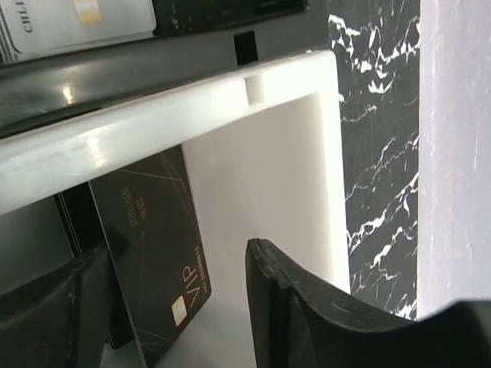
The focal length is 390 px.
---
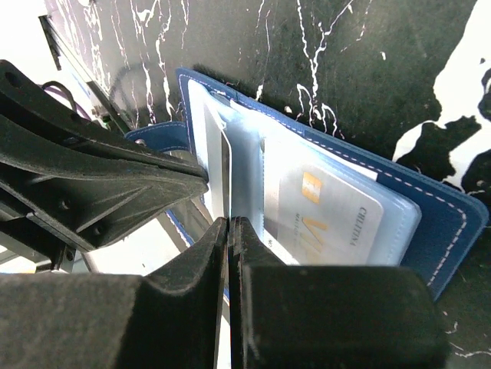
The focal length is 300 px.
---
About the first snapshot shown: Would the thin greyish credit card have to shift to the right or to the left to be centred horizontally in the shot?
Right
